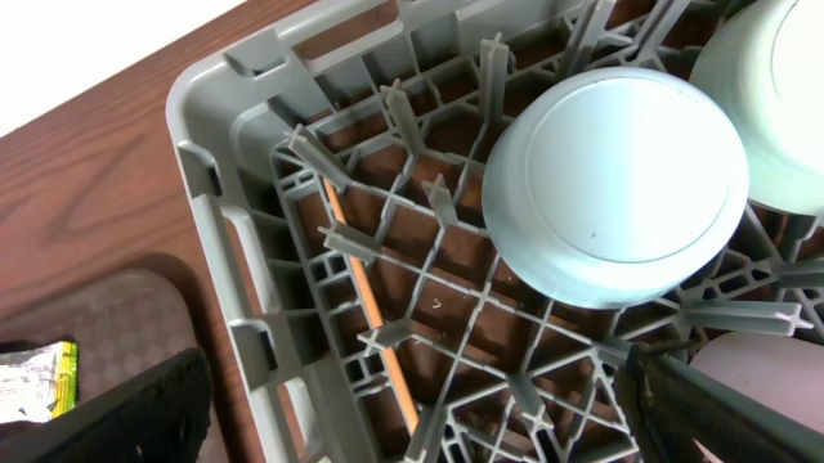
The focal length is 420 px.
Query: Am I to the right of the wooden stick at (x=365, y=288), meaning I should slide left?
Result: Yes
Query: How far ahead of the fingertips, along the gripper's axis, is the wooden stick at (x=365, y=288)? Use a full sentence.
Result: The approach-axis offset between the TCP and the wooden stick at (x=365, y=288) is 5.8 in.
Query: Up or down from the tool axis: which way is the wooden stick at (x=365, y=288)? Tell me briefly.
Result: It's down in the gripper's frame.
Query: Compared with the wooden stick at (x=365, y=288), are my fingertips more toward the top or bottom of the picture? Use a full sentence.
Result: The fingertips are closer to the bottom edge than the wooden stick at (x=365, y=288).
